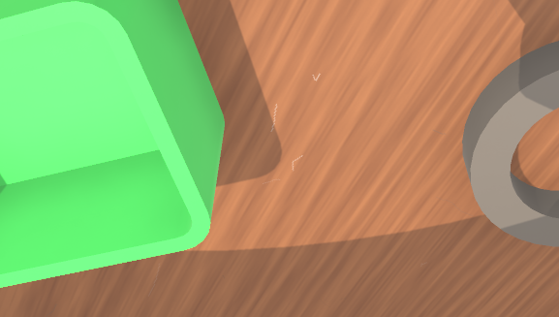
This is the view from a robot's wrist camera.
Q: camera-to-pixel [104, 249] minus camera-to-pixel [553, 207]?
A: -57 millimeters
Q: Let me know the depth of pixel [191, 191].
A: 319 millimeters
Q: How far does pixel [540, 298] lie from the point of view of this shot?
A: 464 millimeters
